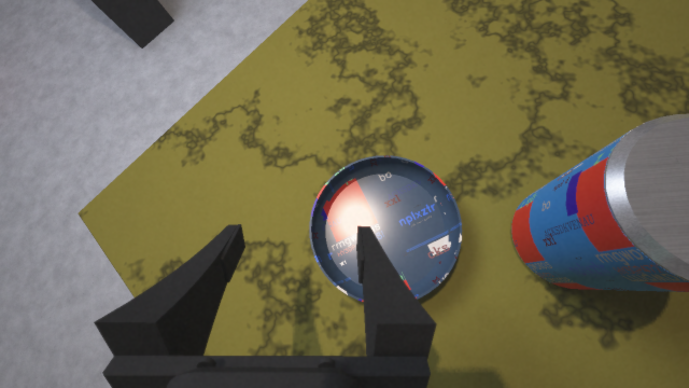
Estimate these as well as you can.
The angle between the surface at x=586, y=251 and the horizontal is 90 degrees.
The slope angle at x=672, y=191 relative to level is 0 degrees.
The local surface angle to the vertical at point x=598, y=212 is 0 degrees.
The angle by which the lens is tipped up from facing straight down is 19 degrees.
